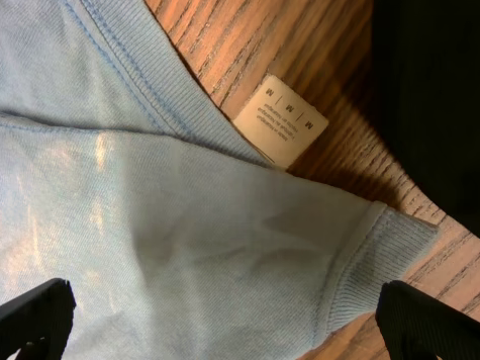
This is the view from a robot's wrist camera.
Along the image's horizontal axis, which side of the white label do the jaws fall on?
left

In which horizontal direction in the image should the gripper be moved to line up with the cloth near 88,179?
left

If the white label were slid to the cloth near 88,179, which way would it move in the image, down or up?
down

